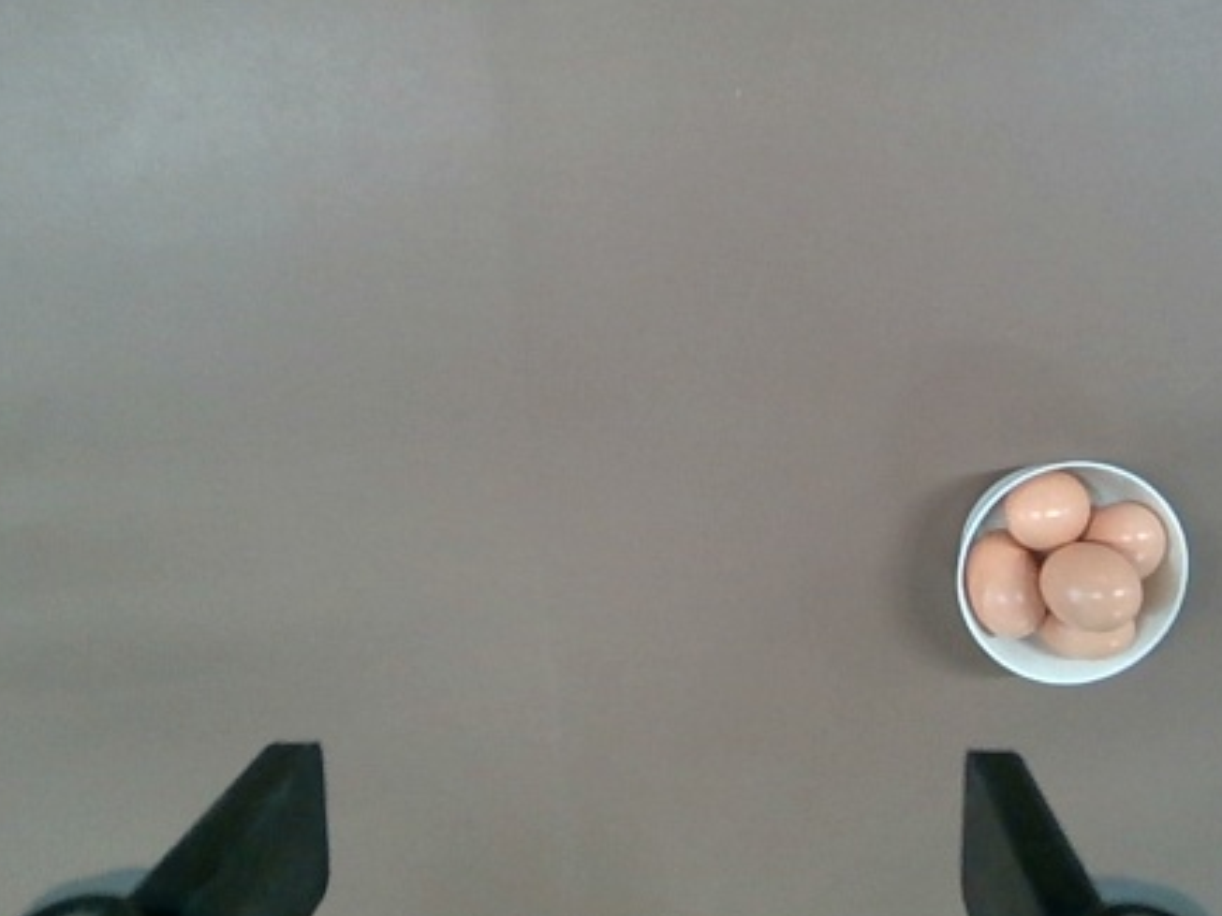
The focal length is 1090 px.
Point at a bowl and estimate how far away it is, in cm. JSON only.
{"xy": [1108, 484], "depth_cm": 57.2}
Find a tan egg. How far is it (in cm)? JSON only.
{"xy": [1046, 512], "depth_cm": 55.0}
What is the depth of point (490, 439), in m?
0.59
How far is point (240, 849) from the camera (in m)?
0.12
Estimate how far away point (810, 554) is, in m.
0.60
